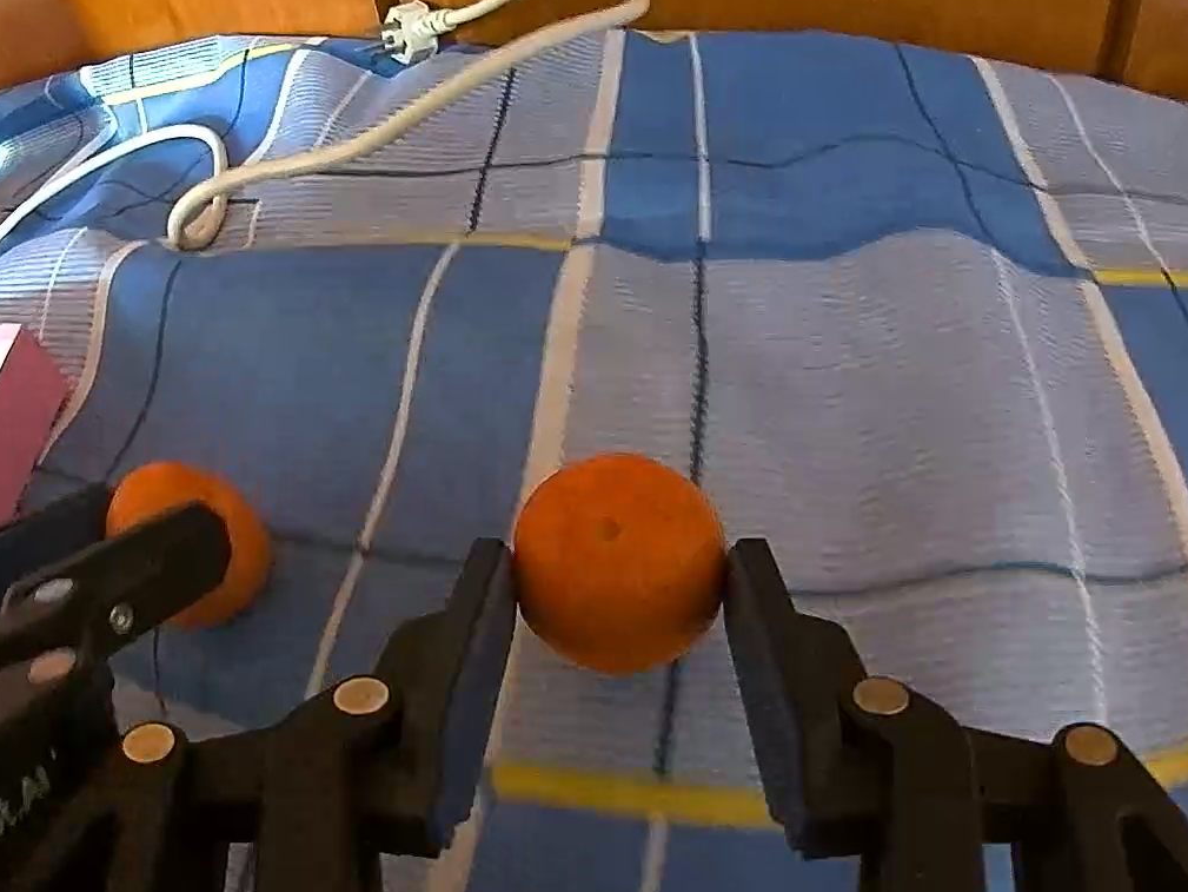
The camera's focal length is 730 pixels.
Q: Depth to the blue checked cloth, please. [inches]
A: ~6.3 inches
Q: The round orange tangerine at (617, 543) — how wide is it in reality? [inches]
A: ~1.4 inches
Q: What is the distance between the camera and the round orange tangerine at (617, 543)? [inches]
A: ~4.4 inches
